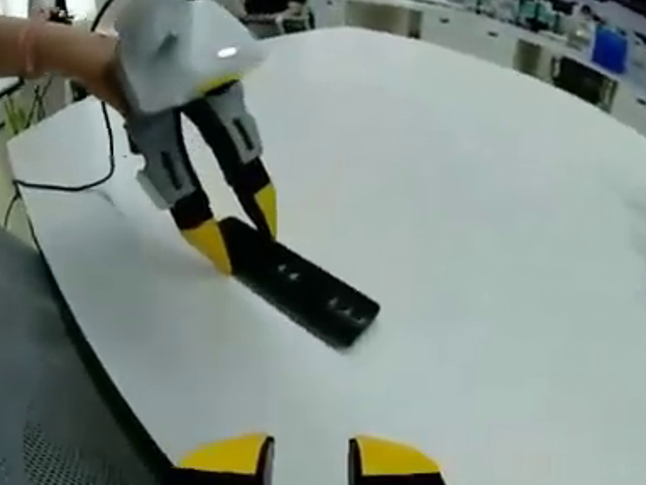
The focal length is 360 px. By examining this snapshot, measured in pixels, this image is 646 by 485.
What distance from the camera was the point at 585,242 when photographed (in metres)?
0.310

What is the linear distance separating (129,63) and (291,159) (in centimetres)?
25.0

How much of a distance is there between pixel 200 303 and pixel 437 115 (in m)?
0.447

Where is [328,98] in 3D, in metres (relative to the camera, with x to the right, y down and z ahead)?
(0.011, -0.233, 0.544)

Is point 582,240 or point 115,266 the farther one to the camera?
point 582,240

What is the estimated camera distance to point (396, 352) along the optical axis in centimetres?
22.4

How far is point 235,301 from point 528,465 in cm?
23.2

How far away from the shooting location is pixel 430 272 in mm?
275

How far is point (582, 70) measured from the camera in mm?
2141

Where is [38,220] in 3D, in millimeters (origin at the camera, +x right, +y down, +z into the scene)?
(-334, -31, 321)

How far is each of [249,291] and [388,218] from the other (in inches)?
5.64

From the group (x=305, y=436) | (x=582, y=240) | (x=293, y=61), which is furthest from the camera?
(x=293, y=61)

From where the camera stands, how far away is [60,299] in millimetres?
259

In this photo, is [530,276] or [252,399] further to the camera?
[530,276]

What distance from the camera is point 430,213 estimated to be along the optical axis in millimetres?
331

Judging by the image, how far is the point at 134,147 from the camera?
205 mm

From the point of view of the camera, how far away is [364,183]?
0.363 m

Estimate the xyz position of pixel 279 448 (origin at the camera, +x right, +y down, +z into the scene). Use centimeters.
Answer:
(-2.3, 11.5, 17.4)

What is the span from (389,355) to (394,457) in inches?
5.69

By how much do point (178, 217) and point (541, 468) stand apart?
0.296 m

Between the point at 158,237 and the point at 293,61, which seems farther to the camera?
the point at 293,61

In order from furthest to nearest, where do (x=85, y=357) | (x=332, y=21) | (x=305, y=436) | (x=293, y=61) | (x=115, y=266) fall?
(x=332, y=21), (x=293, y=61), (x=115, y=266), (x=85, y=357), (x=305, y=436)

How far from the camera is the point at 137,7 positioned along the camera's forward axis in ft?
0.439
